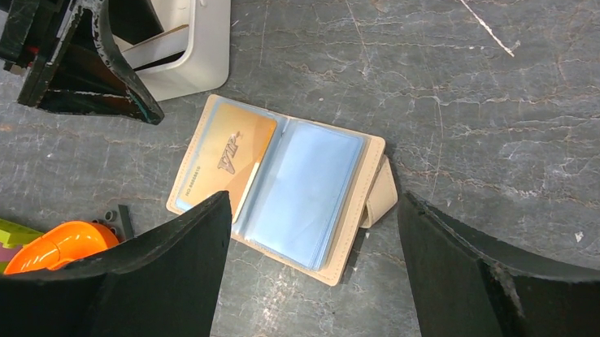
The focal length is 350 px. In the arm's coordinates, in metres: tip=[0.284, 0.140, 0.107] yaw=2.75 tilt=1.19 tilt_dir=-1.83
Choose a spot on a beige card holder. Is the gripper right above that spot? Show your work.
Beige card holder: pixel (288, 190)
Spot straight below the gripper: (356, 219)
Gap right in the picture ≈ -0.050 m
Gap up in the picture ≈ 0.022 m
Picture right, in the arm's axes = (cos(yaw), sin(yaw)) = (cos(2.75), sin(2.75)) = (-0.924, 0.382)
Picture up, in the arm's axes = (-sin(yaw), cos(yaw)) = (-0.382, -0.924)
Move = gap right × picture right + gap up × picture up = -0.050 × (-0.924, 0.382) + 0.022 × (-0.382, -0.924) = (0.038, -0.039) m
Target = tip + move = (0.284, 0.140) + (0.038, -0.039) = (0.322, 0.101) m
Length of the move = √(0.038² + (-0.039)²) = 0.054 m
Lined up (within 0.02 m)? 0.054 ≥ 0.02, so no
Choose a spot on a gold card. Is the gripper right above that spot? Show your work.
Gold card: pixel (228, 153)
Spot straight below the gripper: (356, 219)
Gap right in the picture ≈ -0.101 m
Gap up in the picture ≈ 0.055 m
Picture right, in the arm's axes = (cos(yaw), sin(yaw)) = (cos(2.75), sin(2.75)) = (-0.924, 0.382)
Picture up, in the arm's axes = (-sin(yaw), cos(yaw)) = (-0.382, -0.924)
Move = gap right × picture right + gap up × picture up = -0.101 × (-0.924, 0.382) + 0.055 × (-0.382, -0.924) = (0.072, -0.089) m
Target = tip + move = (0.284, 0.140) + (0.072, -0.089) = (0.356, 0.051) m
Length of the move = √(0.072² + (-0.089)²) = 0.114 m
Lined up (within 0.02 m)? 0.114 ≥ 0.02, so no
